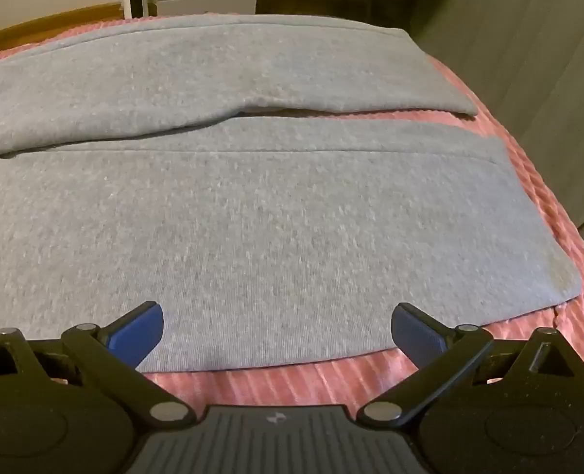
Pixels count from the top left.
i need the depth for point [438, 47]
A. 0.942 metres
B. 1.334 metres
B
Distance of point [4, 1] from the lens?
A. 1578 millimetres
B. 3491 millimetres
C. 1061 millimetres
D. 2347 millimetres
C
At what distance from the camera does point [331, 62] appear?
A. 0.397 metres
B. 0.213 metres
A
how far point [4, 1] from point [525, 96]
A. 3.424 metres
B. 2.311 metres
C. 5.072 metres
B
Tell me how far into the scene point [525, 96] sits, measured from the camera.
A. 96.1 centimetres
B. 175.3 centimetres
A
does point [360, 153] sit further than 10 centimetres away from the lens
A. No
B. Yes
B
